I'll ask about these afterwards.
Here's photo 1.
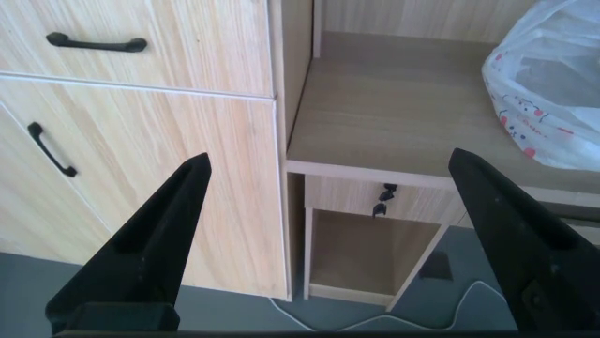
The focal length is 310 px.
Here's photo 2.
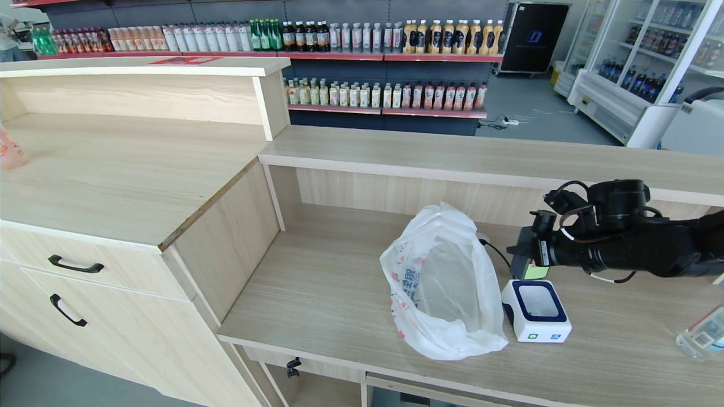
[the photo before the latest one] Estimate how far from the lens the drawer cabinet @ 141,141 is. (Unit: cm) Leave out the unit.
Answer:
55.7
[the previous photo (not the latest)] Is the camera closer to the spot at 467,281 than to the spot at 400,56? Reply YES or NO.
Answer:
NO.
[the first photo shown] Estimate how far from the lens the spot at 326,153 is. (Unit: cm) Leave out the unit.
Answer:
51.4
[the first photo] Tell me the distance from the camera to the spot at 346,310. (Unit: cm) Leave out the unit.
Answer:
102.4
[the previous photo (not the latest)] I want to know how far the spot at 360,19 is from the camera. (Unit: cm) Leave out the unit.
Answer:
76.4
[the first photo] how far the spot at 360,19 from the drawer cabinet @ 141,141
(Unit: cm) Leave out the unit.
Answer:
58.2
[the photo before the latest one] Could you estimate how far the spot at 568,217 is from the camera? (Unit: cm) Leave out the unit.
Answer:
51.3
